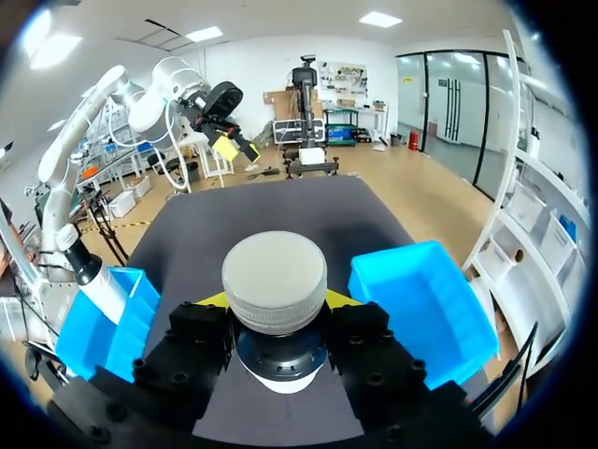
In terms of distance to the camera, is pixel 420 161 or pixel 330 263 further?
pixel 420 161

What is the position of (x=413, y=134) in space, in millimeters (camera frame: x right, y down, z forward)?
(2659, -1796, 3296)

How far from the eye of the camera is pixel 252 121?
12.778ft

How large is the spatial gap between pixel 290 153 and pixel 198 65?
3100 mm

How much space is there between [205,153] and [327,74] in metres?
3.15

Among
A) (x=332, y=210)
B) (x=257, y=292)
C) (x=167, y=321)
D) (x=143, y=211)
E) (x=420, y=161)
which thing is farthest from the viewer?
(x=420, y=161)

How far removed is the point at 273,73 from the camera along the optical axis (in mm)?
3345

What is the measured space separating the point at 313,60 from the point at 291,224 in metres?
2.42

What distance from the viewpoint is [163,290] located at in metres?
0.31

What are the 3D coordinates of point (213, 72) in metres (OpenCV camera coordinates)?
(-1.605, -3.158, 3.174)

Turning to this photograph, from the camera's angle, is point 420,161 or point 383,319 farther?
point 420,161

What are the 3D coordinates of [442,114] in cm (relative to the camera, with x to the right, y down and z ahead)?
(295.3, -199.6, 250.6)

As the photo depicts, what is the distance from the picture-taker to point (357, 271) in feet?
0.82

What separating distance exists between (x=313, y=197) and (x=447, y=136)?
3.83 metres

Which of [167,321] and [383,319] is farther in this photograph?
[167,321]

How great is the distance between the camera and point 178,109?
1.083ft

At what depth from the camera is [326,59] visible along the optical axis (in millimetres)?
3228

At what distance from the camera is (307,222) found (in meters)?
0.47

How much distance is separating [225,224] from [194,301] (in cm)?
21.9

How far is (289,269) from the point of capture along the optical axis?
0.08 m

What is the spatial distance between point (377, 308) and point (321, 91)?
461.4cm

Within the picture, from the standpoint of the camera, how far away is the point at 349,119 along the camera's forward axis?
3.77 metres

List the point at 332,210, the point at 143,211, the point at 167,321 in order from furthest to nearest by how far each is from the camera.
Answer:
the point at 143,211, the point at 332,210, the point at 167,321
